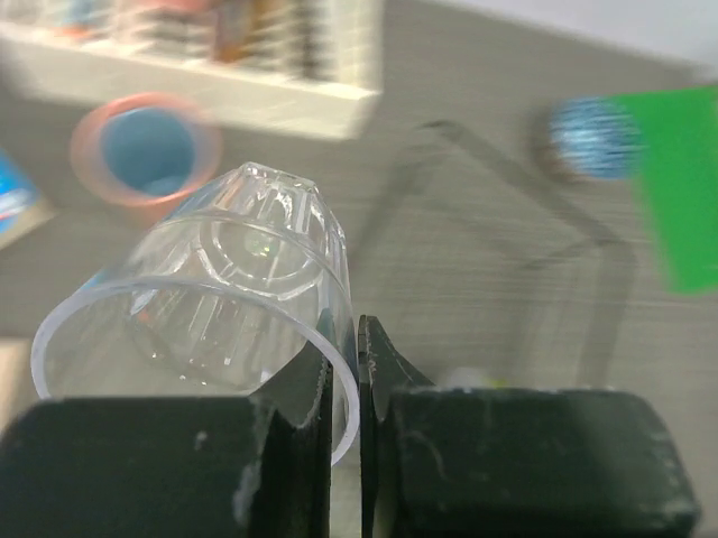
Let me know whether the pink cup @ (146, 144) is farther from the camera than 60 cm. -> no
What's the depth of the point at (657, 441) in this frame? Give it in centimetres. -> Looks like 3.3 cm.
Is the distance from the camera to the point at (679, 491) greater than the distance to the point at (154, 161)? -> no
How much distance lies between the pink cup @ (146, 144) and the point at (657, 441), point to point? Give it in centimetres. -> About 41.3 cm, straight-line.
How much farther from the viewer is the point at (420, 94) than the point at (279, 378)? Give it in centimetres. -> by 47.7 cm
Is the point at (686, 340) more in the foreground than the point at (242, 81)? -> no
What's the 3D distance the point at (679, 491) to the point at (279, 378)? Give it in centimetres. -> Somewhere around 7.2 cm.
